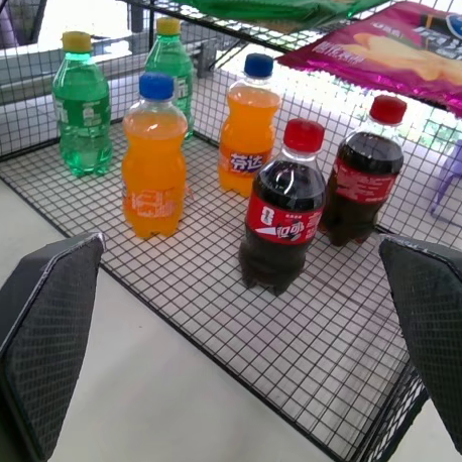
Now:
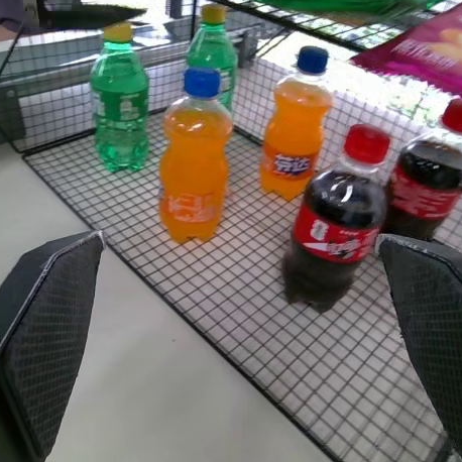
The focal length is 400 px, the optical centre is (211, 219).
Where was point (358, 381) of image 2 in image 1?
[311, 353]
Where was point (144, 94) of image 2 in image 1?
[106, 101]
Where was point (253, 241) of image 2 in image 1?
[213, 235]
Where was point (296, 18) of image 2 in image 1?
[236, 27]
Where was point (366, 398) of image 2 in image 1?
[318, 367]
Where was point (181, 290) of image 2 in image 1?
[146, 281]
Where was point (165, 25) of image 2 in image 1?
[126, 39]
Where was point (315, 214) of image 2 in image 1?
[263, 201]
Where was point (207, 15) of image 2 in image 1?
[162, 27]
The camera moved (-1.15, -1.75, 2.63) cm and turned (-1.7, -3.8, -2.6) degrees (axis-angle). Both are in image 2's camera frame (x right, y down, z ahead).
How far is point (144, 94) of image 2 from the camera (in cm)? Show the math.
Match in image 1: (106, 101)
Lens distortion: small
With the camera's turn undone = (106, 101) rotated by (1.7, 3.8, 2.6) degrees = (139, 86)
Disparity in y = 86 − 94 = -8 px, too small to triangulate
Estimated depth ≈ 40.9 cm
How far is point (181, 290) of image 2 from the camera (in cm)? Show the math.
Match in image 1: (146, 281)
Lens distortion: small
With the camera's turn undone = (146, 281) rotated by (1.7, 3.8, 2.6) degrees = (171, 266)
Disparity in y = 266 − 290 = -24 px
Pixels from centre = 266 − 219 = 47 px
Depth = (focal length × move down − pixels from centre × move ahead) ÷ disparity = (400 × (-1.75) − 47 × 2.63) ÷ (-24) = (-700 − 123.61) ÷ (-24) = -823.61 ÷ (-24) = 34.3 cm
